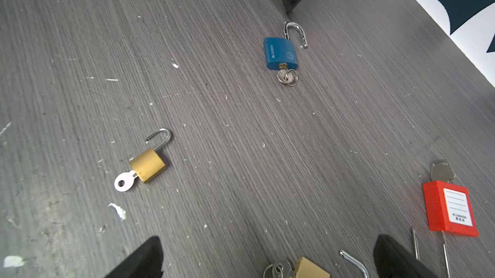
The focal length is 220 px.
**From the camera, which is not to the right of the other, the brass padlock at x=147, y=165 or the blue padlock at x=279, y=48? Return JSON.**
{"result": "the brass padlock"}

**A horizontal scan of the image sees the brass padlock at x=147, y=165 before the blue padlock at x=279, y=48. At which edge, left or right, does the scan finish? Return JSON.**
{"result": "right"}

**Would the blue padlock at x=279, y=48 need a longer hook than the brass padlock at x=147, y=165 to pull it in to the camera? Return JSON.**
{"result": "yes"}

